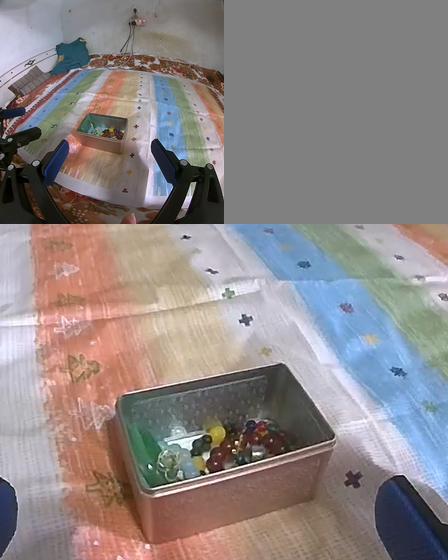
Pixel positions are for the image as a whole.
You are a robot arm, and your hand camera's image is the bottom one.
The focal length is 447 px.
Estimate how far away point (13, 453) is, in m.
0.347
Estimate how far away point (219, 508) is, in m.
0.298
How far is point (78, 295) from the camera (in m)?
0.535
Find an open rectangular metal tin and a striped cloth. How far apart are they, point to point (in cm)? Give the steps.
Open rectangular metal tin: at (230, 503), depth ≈ 29.8 cm
Striped cloth: at (113, 286), depth ≈ 55.8 cm
Offset in the image plane ≈ 23.2 cm
Depth offset = 55.8 − 29.8 = 26.0 cm
Distance = √(offset in the image plane² + depth offset²) = √(23.2² + 26.0²) = 34.8 cm
